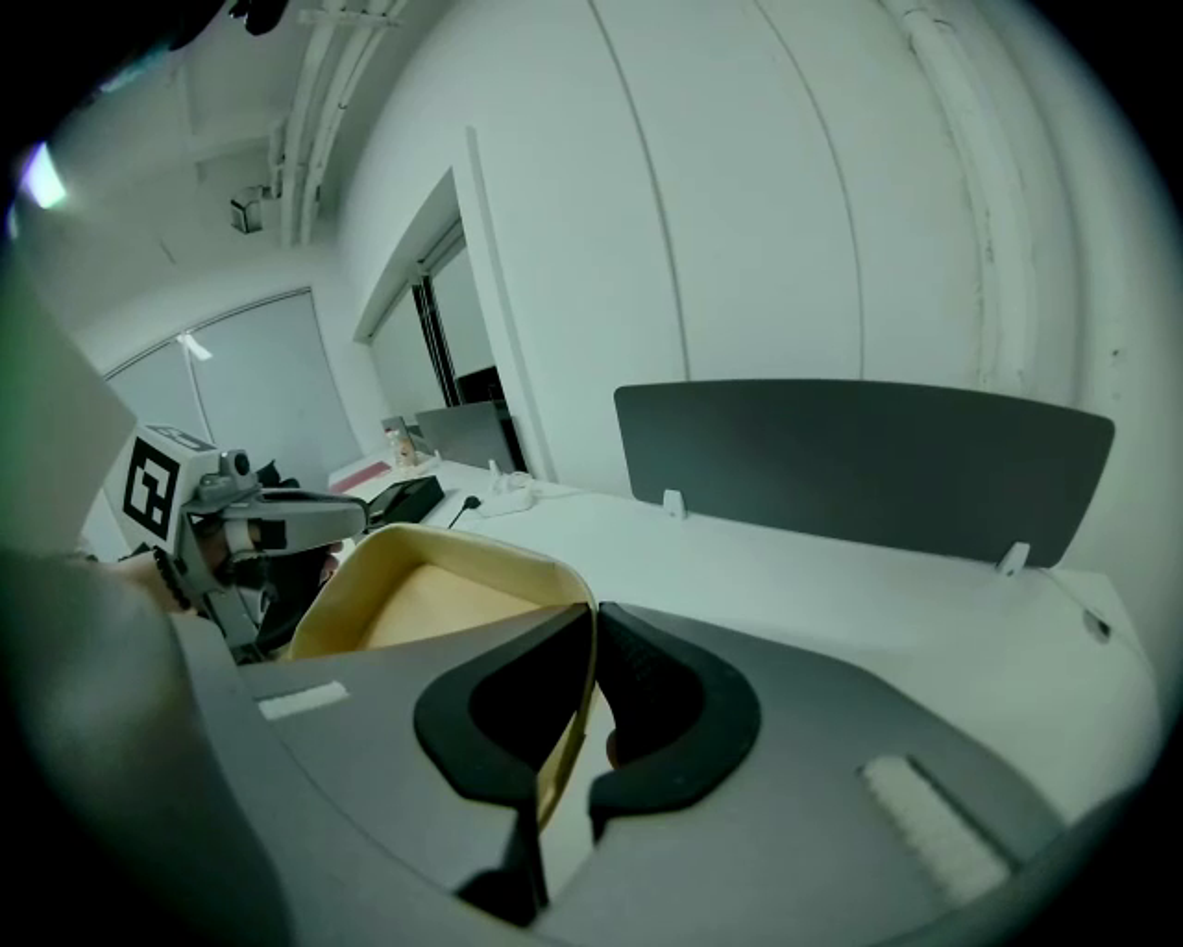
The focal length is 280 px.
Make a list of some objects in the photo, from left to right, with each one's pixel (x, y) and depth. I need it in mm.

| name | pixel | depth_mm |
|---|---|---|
| small bottle | [402, 444] | 1111 |
| black box | [407, 502] | 704 |
| dark gray desk divider | [468, 433] | 936 |
| white power strip | [518, 500] | 683 |

